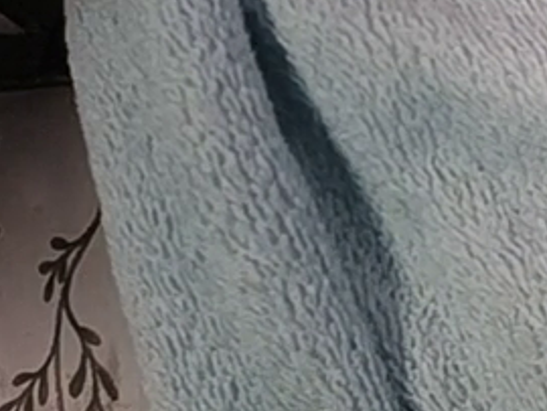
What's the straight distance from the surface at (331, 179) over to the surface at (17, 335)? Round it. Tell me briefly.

The real-world distance between the surface at (331, 179) and the surface at (17, 335) is approximately 8 centimetres.

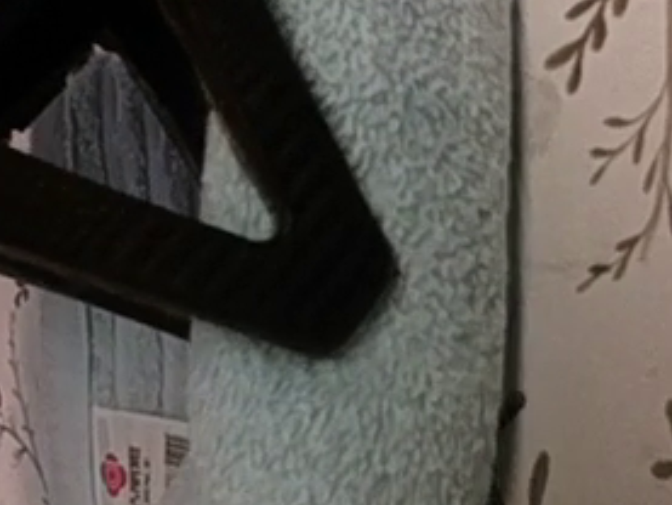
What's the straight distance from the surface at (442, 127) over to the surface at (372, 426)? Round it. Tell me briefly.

The real-world distance between the surface at (442, 127) and the surface at (372, 426) is approximately 4 centimetres.

